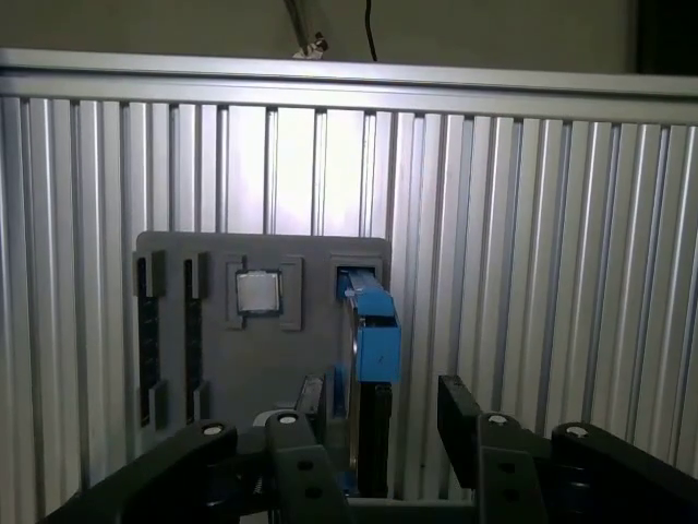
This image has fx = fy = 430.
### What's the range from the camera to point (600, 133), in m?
0.345

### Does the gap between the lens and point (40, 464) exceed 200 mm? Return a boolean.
True

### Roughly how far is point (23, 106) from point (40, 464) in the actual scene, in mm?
307

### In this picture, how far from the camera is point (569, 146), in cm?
34.9

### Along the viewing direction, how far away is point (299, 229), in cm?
35.2

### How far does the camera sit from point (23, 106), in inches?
13.5

